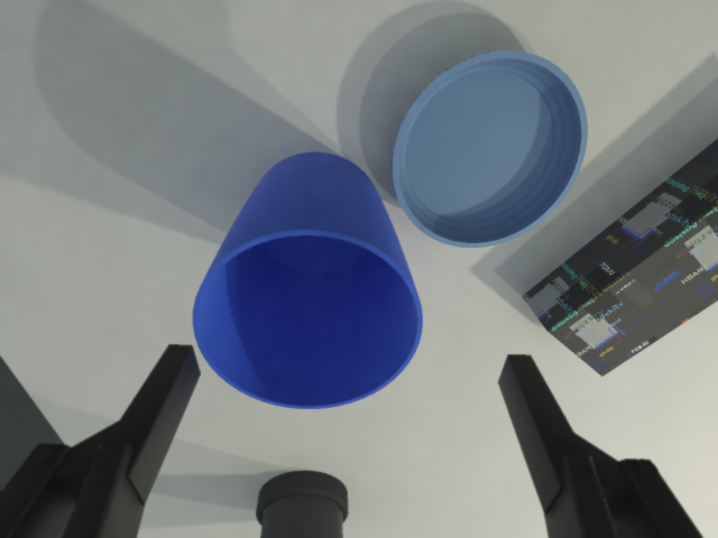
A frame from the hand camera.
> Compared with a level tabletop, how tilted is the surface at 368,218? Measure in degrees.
89 degrees
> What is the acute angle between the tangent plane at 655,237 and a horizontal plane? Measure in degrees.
90 degrees
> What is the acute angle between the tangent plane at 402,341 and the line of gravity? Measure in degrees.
0 degrees
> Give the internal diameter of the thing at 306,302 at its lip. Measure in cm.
8 cm
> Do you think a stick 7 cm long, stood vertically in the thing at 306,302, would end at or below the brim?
yes
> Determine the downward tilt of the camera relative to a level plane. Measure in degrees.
59 degrees
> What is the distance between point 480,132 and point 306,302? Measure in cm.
14 cm
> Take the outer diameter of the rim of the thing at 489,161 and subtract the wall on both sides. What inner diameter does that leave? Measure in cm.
10 cm
